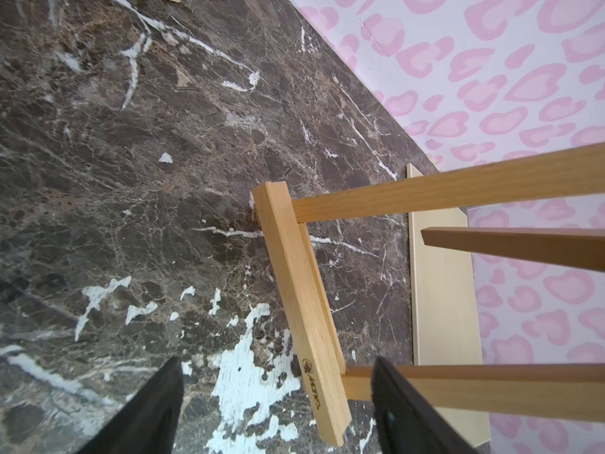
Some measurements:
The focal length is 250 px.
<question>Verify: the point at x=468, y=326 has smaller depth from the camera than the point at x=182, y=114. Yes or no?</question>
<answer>No.</answer>
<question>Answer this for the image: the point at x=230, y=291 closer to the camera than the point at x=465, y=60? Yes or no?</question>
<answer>Yes.</answer>
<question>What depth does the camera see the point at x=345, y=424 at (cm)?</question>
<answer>20.2 centimeters.</answer>
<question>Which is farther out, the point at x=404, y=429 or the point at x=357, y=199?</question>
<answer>The point at x=357, y=199.</answer>
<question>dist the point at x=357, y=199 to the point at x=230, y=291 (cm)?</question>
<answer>12.8 centimeters.</answer>
